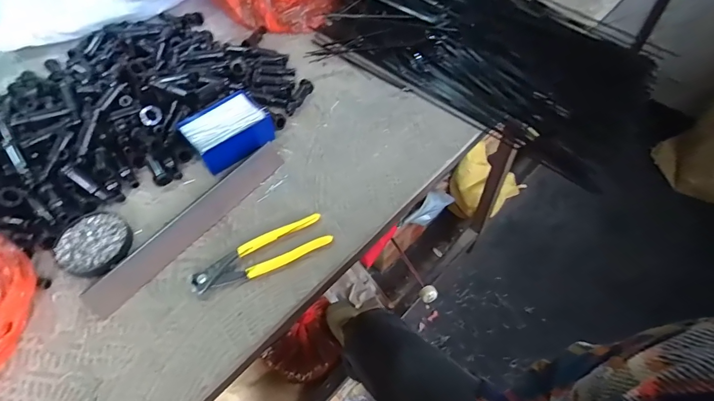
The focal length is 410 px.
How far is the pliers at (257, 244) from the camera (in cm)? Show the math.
Edges: (195, 289), (319, 213)
Physical size parallel to the image plane ≈ 17.0 cm
Apparent size = √((319 − 195)² + (289 − 213)²) = 145 px
Depth = focal length × physical size ÷ apparent size = 410 × 17.0 ÷ 145 = 48.1 cm
